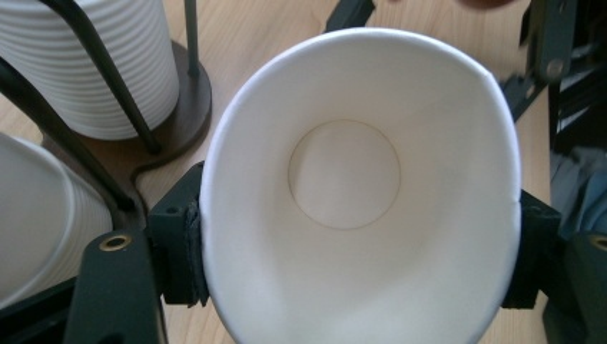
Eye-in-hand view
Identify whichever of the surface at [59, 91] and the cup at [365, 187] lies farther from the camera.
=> the surface at [59, 91]
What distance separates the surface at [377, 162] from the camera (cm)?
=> approx. 11 cm
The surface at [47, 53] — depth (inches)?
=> approx. 5 in
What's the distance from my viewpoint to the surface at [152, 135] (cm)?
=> approx. 18 cm
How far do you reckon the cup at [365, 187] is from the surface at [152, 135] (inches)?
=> approx. 5 in
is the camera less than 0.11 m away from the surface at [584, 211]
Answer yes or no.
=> no
